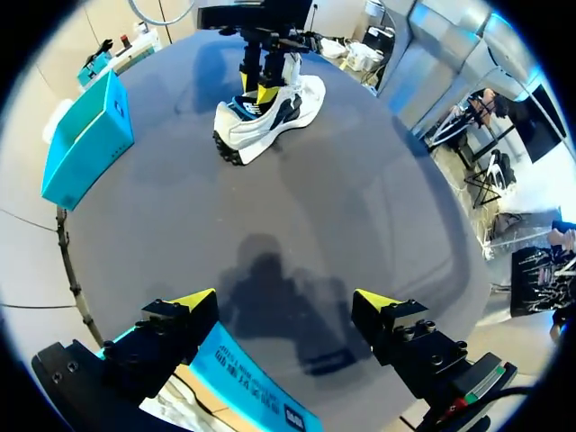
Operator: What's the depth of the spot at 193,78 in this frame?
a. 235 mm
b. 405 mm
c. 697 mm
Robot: b
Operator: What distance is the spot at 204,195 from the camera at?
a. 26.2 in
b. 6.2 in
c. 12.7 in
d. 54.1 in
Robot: c
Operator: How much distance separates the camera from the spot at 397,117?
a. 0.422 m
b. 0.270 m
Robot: a
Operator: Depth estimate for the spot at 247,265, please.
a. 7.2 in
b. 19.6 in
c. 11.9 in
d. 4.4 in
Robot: c
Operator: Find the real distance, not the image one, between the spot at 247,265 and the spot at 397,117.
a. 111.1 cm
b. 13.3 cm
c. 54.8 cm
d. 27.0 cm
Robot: c
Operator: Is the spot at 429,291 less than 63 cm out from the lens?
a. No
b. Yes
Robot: b
